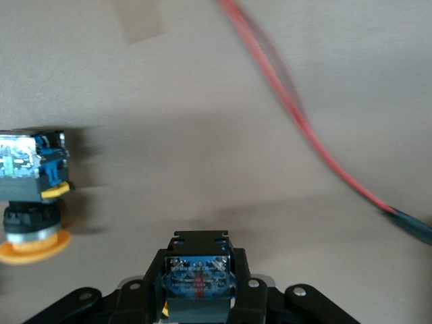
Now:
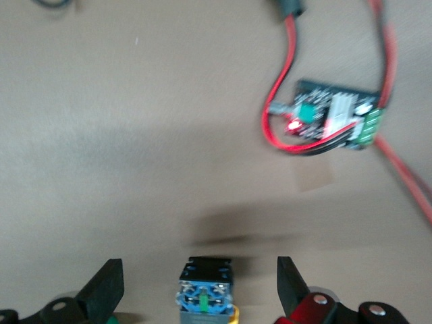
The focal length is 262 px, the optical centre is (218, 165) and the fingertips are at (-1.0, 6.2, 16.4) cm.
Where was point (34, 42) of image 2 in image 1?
out of view
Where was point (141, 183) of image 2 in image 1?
out of view
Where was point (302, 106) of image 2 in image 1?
out of view
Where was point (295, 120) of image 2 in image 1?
out of view
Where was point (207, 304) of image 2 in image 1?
[13, 167]
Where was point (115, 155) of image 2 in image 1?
out of view
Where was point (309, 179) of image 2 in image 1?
[137, 27]
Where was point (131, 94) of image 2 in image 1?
out of view
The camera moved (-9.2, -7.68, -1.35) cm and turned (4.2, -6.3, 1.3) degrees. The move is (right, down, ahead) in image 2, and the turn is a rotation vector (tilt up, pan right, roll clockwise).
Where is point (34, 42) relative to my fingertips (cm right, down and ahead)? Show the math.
Match in image 1: out of view, so can't triangulate
Estimated depth ~ 17.6 cm
Right of the camera = (x - centre x) * depth / focal length = (34 - 218) * 17.6 / 262 = -12.4 cm
Down from the camera = (y - centre y) * depth / focal length = (42 - 165) * 17.6 / 262 = -8.3 cm
Offset = (right, down, depth) - fingertips = (-12.4, -8.3, 17.6) - (-1.0, 6.2, 16.4) = (-11.4, -14.5, 1.2) cm
Between the fingers? no
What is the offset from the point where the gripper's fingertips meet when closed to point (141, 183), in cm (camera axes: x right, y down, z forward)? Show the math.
Match in image 1: out of view, so can't triangulate
Estimated depth ~ 18.7 cm
Right of the camera = (x - centre x) * depth / focal length = (141 - 218) * 18.7 / 262 = -5.5 cm
Down from the camera = (y - centre y) * depth / focal length = (183 - 165) * 18.7 / 262 = 1.3 cm
Offset = (right, down, depth) - fingertips = (-5.5, 1.3, 18.7) - (-1.0, 6.2, 16.4) = (-4.5, -4.9, 2.3) cm
Between the fingers? no
